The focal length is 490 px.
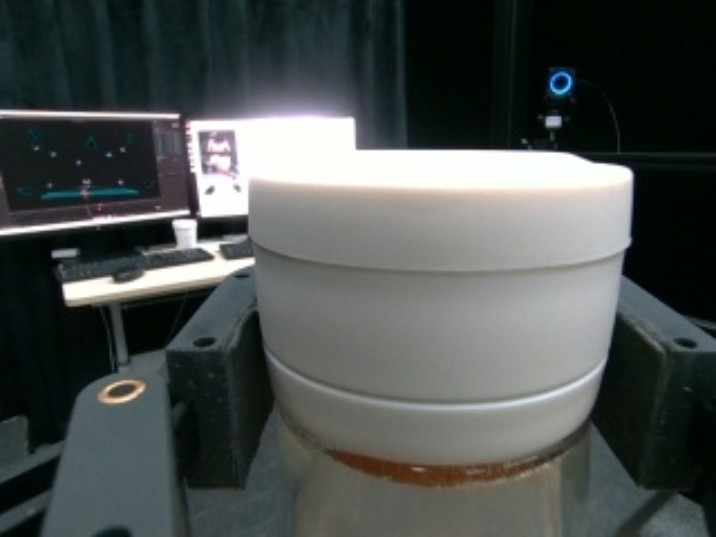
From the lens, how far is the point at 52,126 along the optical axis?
1.549 m

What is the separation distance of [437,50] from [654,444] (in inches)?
61.84

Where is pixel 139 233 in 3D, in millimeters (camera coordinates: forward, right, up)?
(1872, -835, 133)

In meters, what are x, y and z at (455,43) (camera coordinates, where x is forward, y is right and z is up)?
(1.423, 0.289, 0.666)

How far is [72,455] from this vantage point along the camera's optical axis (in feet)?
0.188

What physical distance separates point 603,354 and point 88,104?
2086mm

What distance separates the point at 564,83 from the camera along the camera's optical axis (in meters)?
1.289

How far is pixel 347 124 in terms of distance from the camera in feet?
6.637

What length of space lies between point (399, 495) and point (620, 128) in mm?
1386

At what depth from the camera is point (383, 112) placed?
92.46 inches

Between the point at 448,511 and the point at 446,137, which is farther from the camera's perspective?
the point at 446,137

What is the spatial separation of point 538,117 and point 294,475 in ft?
4.815

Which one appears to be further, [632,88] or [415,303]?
[632,88]

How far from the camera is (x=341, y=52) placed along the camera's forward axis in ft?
7.238

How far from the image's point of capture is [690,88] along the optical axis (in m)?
1.058

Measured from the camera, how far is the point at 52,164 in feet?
5.145

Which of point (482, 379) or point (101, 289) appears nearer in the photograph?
point (482, 379)

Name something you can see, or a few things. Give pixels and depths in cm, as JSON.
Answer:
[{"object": "jar", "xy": [439, 336], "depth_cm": 5.9}]
